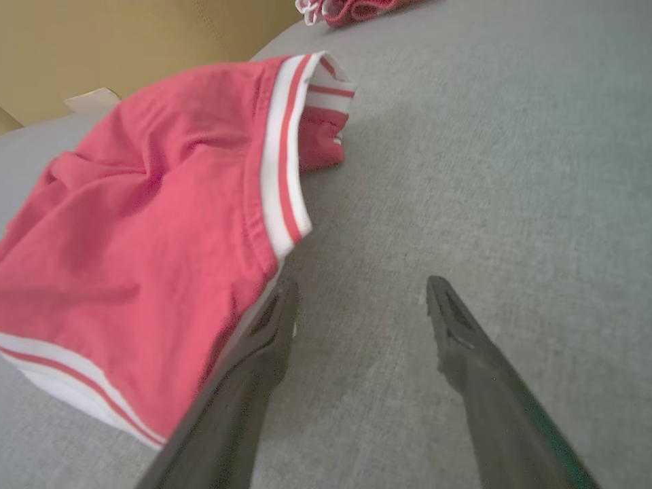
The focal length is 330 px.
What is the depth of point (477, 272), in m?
0.143
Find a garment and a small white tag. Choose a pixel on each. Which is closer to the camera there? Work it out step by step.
Garment: at (130, 269), depth ≈ 11.6 cm
Small white tag: at (90, 100), depth ≈ 75.3 cm
Depths: 11.6 < 75.3
Closer to the camera: garment
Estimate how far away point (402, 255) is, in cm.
15.6
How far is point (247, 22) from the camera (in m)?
0.555
